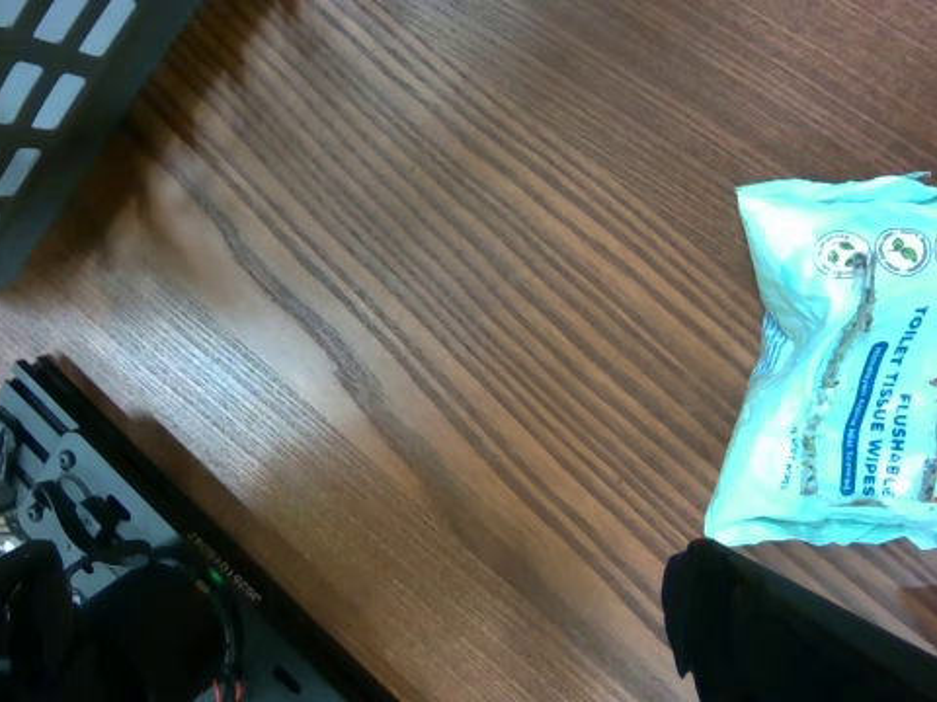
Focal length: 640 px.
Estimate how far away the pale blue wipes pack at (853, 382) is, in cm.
20.2
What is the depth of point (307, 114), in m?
0.269
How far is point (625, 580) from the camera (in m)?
0.252
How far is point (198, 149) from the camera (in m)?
0.288
